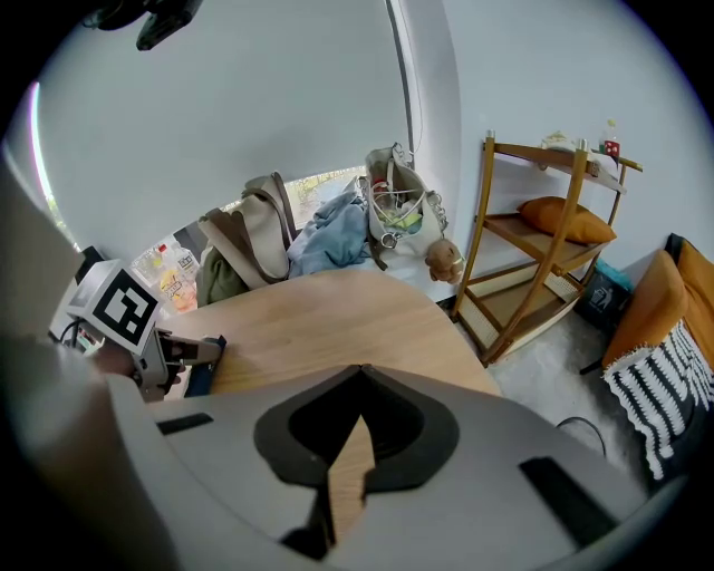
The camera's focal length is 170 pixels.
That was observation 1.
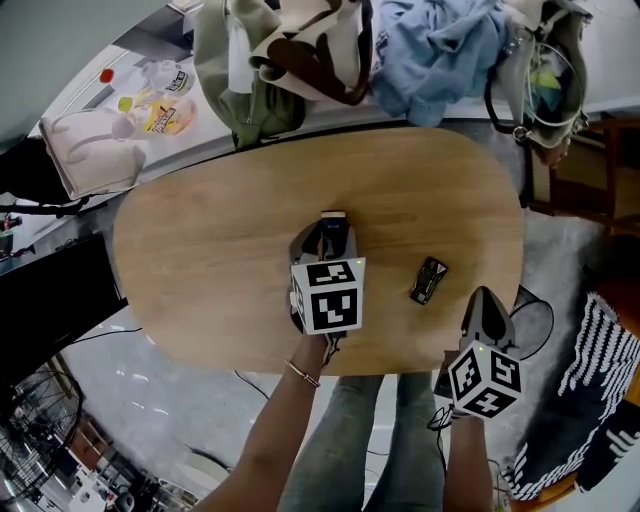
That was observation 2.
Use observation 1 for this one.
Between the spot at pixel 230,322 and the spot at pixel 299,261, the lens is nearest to the spot at pixel 230,322.
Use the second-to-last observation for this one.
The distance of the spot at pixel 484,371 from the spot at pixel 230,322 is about 406 millimetres.
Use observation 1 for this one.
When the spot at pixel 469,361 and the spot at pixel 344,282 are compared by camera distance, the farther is the spot at pixel 344,282.
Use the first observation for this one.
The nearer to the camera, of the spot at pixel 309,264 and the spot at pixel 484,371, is the spot at pixel 484,371.
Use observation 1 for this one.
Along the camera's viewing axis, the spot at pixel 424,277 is 572 millimetres out.
